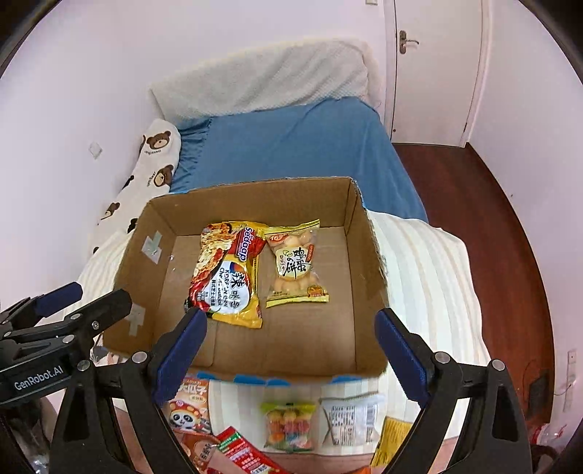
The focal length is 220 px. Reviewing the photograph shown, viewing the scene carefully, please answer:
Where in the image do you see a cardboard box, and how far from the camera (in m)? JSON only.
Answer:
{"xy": [368, 233], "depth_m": 0.255}

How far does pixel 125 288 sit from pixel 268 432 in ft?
0.962

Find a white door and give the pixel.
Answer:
(434,73)

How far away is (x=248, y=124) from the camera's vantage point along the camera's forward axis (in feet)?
4.132

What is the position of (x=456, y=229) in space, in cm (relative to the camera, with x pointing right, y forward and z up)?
(107.3, 117.9, 10.4)

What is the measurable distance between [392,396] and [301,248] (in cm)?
25.5

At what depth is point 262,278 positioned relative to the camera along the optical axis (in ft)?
1.100

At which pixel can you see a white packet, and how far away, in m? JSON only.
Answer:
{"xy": [352, 419], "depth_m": 0.227}

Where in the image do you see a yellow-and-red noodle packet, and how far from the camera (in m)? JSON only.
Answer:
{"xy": [228, 277], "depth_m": 0.312}

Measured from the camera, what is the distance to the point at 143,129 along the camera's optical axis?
1.172 meters

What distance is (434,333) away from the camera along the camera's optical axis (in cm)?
26.3

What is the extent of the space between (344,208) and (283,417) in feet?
1.047

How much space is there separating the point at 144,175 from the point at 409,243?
135.3 centimetres

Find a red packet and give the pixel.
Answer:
(248, 456)

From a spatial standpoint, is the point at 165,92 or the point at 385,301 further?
the point at 165,92

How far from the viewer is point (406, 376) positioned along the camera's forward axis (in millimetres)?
71

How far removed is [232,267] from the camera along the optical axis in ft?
1.039

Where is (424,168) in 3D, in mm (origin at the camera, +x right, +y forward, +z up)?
(1035, 1459, 602)

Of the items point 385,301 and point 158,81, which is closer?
point 385,301

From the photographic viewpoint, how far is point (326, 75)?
1158 mm

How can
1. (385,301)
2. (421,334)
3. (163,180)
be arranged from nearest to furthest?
(385,301)
(421,334)
(163,180)

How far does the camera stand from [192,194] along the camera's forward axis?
1.046 ft

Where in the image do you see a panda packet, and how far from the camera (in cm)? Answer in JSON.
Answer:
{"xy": [188, 410], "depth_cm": 24.6}
